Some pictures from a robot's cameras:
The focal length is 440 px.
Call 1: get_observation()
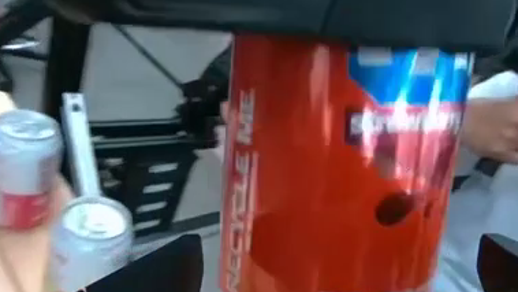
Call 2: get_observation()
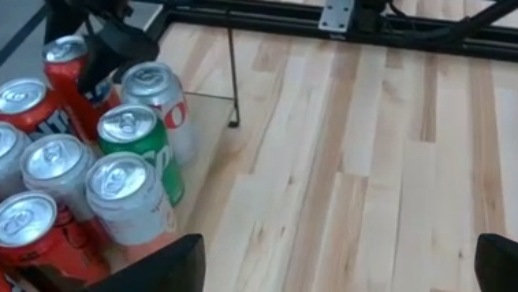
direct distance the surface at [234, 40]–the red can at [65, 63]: 34 cm
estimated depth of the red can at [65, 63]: 52 cm
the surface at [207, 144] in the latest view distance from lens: 59 cm
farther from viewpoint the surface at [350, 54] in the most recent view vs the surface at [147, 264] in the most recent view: The surface at [350, 54] in the most recent view
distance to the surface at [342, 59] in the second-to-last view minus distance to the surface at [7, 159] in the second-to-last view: -40 cm
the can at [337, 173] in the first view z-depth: 10 cm
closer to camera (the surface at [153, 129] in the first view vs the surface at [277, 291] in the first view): The surface at [277, 291] in the first view
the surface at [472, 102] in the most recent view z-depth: 67 cm
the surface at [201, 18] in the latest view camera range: 84 cm
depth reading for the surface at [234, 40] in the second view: 80 cm
